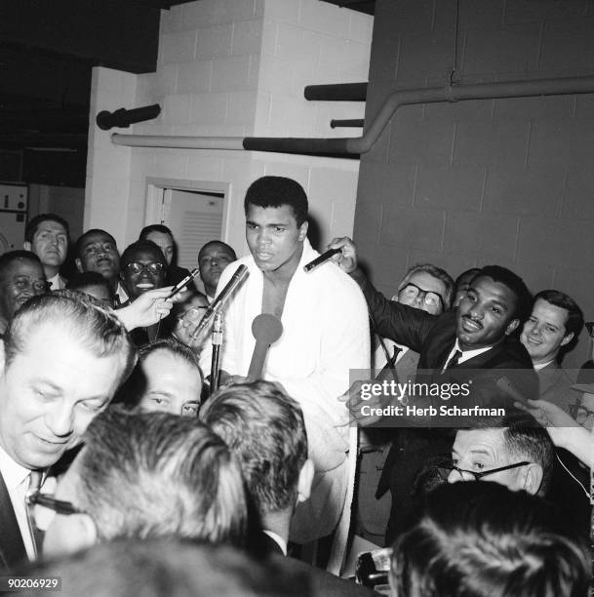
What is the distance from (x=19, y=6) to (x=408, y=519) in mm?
5414

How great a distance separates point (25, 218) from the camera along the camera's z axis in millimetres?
10008

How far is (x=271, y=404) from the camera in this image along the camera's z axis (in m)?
1.32

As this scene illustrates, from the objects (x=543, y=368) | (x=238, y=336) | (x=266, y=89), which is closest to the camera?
(x=238, y=336)

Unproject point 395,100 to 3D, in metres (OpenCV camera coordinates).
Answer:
(0.63, -1.26, 4.12)

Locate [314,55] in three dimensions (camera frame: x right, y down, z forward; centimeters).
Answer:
(14, -199, 530)

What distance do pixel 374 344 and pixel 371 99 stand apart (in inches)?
69.2

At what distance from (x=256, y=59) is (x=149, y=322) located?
11.2 feet

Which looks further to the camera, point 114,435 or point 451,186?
point 451,186

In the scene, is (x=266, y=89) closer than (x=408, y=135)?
No

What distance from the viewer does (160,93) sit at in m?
5.99

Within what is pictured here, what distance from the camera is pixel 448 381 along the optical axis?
108 inches

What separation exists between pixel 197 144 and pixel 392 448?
3395 millimetres

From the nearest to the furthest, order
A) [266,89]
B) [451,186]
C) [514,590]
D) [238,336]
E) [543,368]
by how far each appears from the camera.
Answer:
1. [514,590]
2. [238,336]
3. [543,368]
4. [451,186]
5. [266,89]

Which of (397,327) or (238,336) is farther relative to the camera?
(397,327)

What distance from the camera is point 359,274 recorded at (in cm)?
331

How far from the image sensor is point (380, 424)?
2738 mm

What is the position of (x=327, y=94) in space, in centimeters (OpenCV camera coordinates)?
(24, -161, 511)

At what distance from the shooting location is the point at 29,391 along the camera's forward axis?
1.35 meters

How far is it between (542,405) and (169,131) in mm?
4666

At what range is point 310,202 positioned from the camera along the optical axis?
5379 mm

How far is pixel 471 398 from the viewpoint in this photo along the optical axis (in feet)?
8.36

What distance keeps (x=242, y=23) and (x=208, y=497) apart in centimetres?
501
